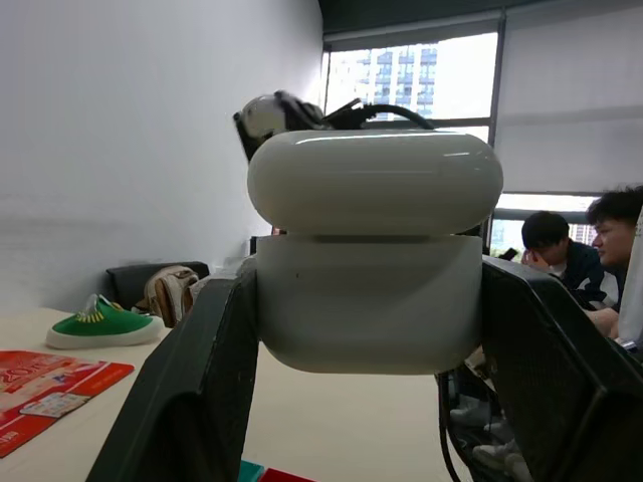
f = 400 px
how far apart pixel (58,67) and pixel (60,256)
(in mm) Roughly is fine. Just the number. -> 422
How far away does pixel (44,277) sit from the point where this was shot in mm? Roughly is fine. Just the number. -> 853
Q: distance between pixel (44,277) and pixel (79,424) in mm? Roughly is fine. Just the number. -> 575
